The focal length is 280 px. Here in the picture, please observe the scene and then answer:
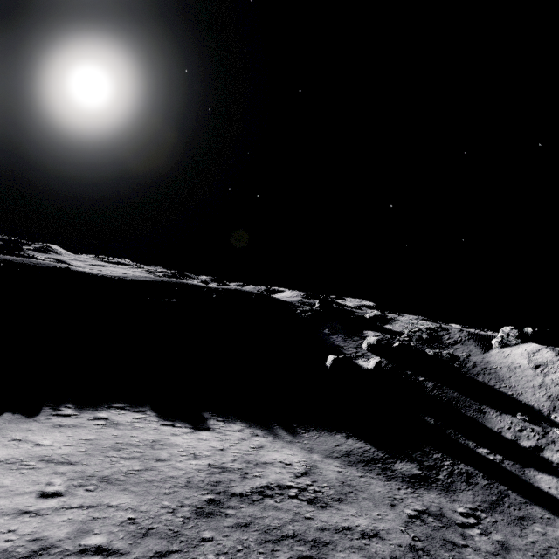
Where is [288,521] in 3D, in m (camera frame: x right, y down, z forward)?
(0.39, 10.35, 11.93)

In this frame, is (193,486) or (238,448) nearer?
(193,486)

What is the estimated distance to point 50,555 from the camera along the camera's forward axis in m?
8.45

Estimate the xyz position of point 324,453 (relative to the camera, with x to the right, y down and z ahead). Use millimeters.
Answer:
(3023, 11709, 18781)

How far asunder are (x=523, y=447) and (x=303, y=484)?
773 inches

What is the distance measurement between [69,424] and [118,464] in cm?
484

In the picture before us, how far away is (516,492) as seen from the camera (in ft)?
59.4

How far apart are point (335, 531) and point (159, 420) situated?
11.9 meters

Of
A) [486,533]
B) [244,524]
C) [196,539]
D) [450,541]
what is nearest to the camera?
[196,539]

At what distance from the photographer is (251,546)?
10.3 metres

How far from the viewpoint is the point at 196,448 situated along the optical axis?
15.8 metres

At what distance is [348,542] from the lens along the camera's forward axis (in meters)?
11.7

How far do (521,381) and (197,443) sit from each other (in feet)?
108

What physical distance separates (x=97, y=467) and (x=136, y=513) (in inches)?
138

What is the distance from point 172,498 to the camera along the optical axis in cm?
1166

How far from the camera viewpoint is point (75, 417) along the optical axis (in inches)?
647

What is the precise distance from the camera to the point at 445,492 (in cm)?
1750

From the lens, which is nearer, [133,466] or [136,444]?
[133,466]

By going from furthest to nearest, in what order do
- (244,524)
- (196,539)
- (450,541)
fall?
(450,541)
(244,524)
(196,539)

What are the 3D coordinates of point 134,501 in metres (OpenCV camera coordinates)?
(-5.73, 8.81, 11.08)

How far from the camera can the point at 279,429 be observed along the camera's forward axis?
2048cm

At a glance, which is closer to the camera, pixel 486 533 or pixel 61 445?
pixel 61 445

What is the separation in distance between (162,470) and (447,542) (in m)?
14.1
